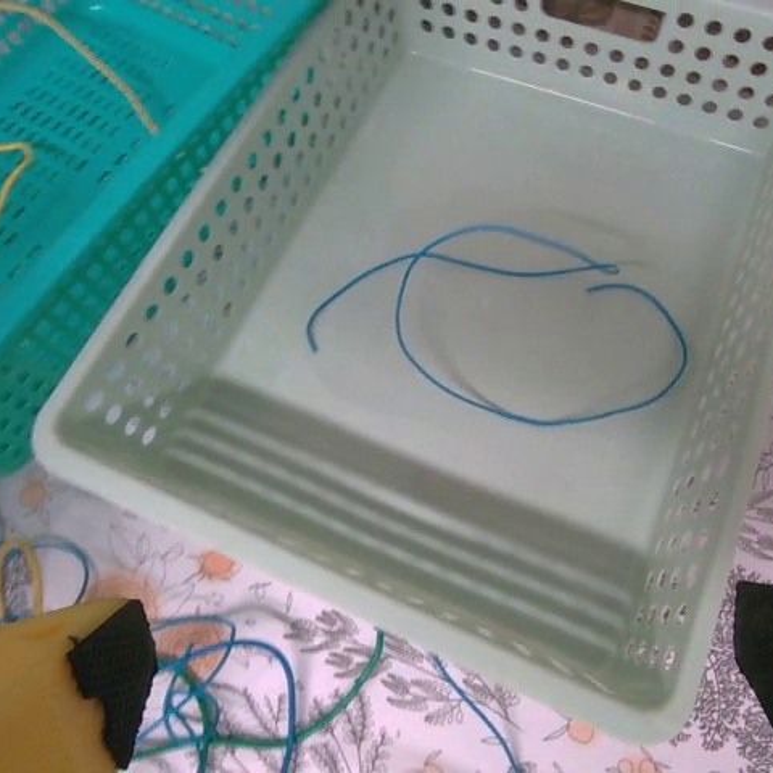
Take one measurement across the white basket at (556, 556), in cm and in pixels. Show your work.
True span ≈ 25.3 cm
Edge pixels: (226, 145), (771, 398)
Span in the image = √((771 - 226)² + (398 - 145)²) = 601 px
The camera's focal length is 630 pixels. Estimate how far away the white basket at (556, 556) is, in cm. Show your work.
Depth = focal length × true span / span in the image = 630 × 25.3 / 601 = 26.5 cm
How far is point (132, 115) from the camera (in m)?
0.395
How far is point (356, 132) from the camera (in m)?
0.382
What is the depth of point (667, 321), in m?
0.333
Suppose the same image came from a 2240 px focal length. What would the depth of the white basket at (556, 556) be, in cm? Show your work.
Depth = focal length × true span / span in the image = 2240 × 25.3 / 601 = 94.3 cm
